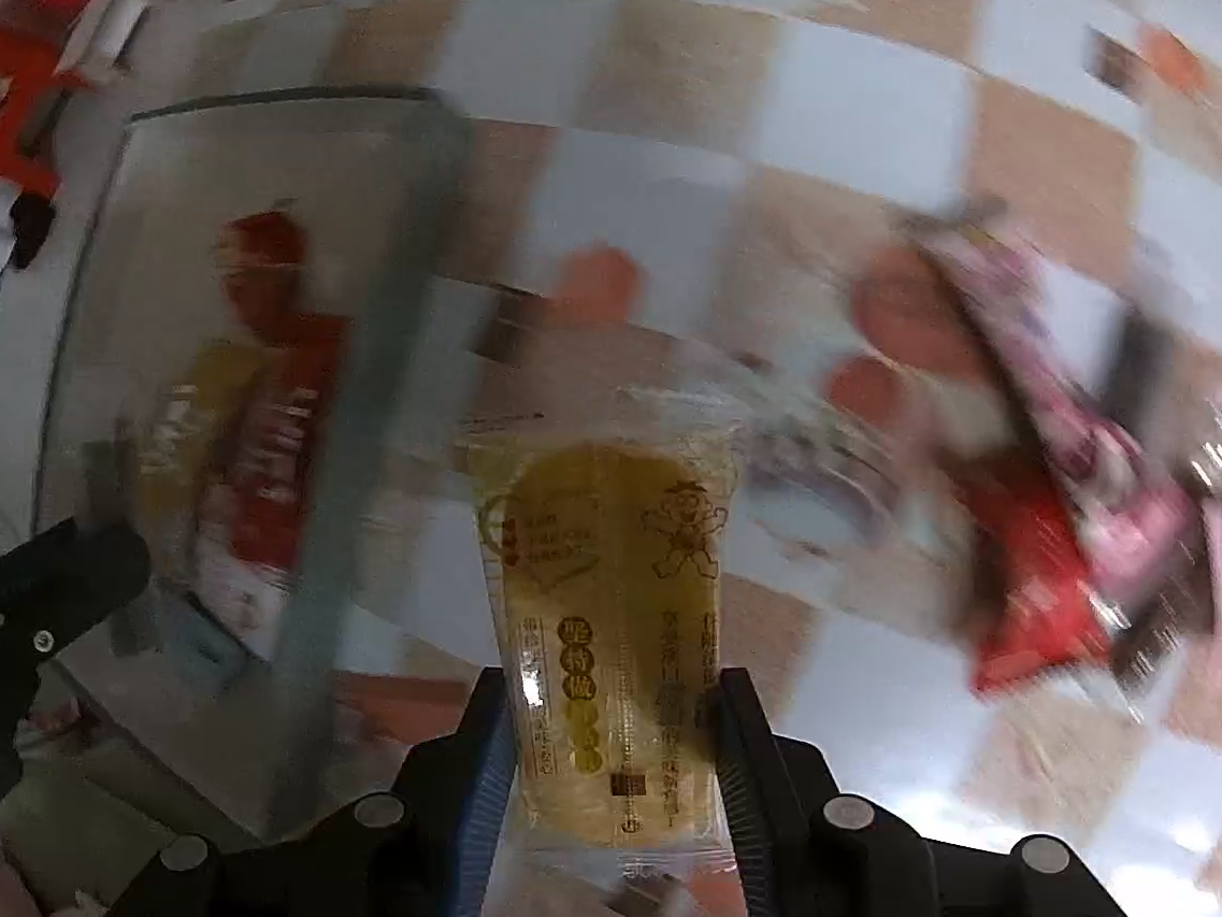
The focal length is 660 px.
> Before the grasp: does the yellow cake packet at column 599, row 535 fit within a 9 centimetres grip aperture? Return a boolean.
true
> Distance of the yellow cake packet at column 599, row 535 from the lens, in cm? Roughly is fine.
11 centimetres
